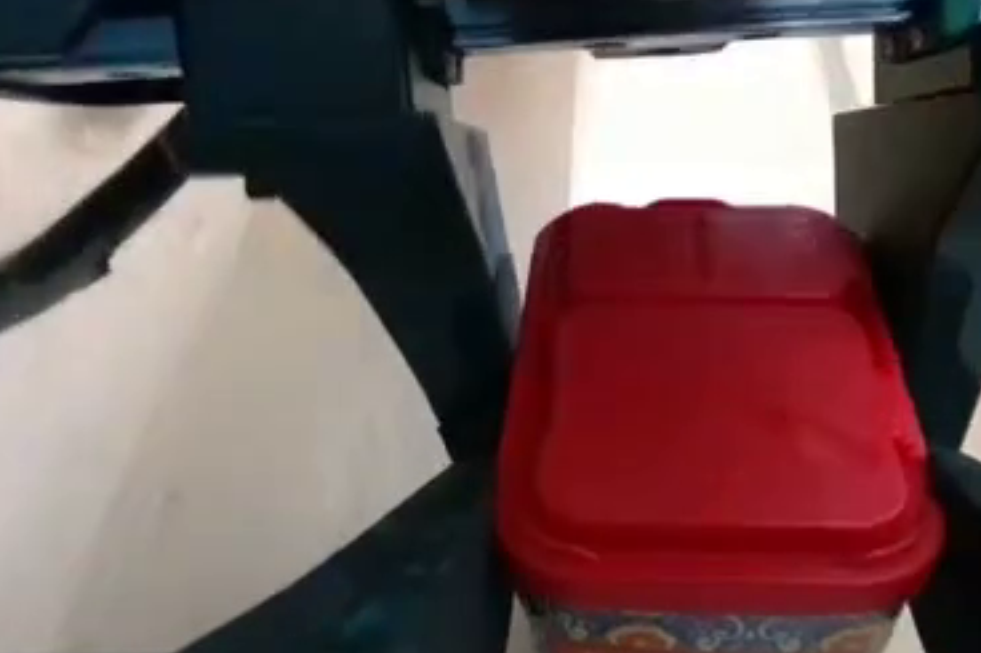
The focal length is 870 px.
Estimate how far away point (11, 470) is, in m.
0.184
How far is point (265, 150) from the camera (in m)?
0.087
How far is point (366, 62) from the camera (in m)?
0.084
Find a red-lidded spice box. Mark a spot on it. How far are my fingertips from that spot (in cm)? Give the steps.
Where the fingertips would meet: pixel (697, 502), depth ≈ 10.9 cm
Red-lidded spice box: pixel (718, 518), depth ≈ 8.0 cm
Forward = object depth - fingertip depth = 8.0 - 10.9 = -2.9 cm
Right of the fingertips ≈ -0.1 cm
Down from the fingertips ≈ -0.3 cm
Total distance = √(forward² + right² + down²) = √((-2.9)² + (-0.1)² + (-0.3)²) = 2.9 cm
